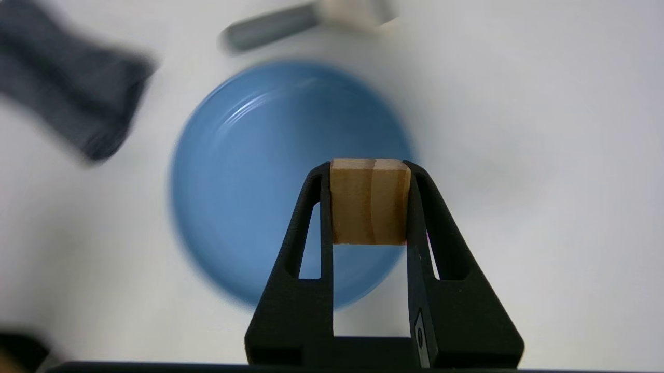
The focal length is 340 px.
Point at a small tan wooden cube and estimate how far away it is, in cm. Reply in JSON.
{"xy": [369, 201], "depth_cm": 11.5}
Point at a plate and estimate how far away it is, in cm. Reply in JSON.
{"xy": [244, 171], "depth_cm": 28.7}
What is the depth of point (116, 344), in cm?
29.8
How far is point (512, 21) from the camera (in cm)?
27.0
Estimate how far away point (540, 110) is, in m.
0.265
